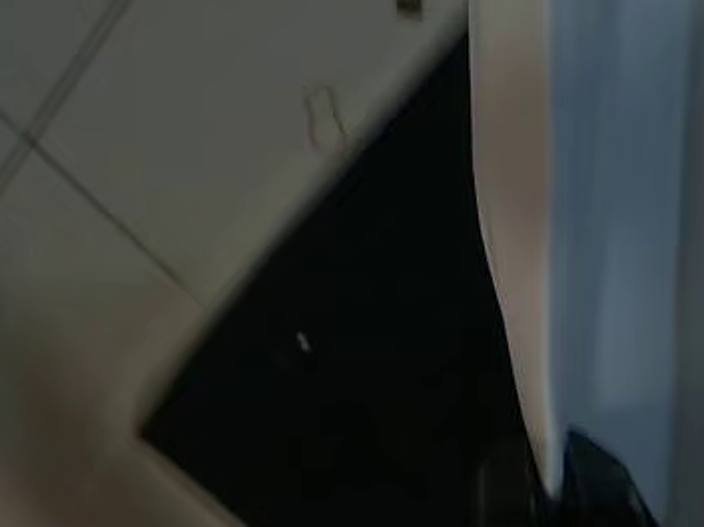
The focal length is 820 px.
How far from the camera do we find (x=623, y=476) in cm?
8.0

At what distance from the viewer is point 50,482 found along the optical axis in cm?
92.2

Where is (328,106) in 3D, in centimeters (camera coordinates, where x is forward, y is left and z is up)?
(75.0, 1.9, 13.8)

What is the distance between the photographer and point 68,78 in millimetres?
863

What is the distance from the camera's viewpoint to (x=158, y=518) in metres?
0.889

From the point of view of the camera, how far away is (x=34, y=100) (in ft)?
2.892

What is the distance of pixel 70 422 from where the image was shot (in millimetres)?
902

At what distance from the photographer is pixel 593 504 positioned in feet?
0.255

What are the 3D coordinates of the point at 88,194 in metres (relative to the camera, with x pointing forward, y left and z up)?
(0.869, 0.260, 0.067)

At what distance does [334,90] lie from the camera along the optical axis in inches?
29.56

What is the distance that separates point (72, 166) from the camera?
0.872m

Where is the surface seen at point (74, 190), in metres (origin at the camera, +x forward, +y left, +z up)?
(0.873, 0.275, 0.071)
